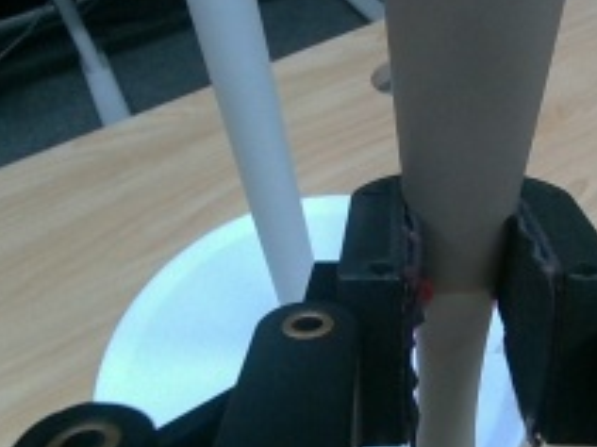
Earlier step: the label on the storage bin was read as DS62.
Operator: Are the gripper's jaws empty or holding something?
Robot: The jaws are closed around a long, greyish-brown object.
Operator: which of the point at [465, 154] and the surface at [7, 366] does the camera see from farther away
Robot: the surface at [7, 366]
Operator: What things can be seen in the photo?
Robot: A black gripper, a greyish-brown rod-like object, a white pole, a round white plate-like object, a wooden tabletop and dark flooring.
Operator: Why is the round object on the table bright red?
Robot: It isn't red; it's white.
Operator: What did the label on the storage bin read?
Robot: DS62
